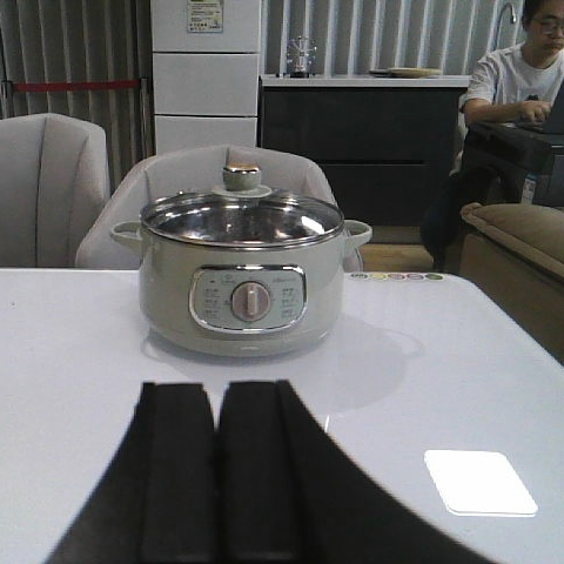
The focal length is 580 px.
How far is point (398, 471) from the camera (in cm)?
46.2
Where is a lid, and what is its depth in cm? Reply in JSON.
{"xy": [282, 220], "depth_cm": 62.2}
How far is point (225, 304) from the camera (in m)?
0.58
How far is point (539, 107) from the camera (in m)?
2.07
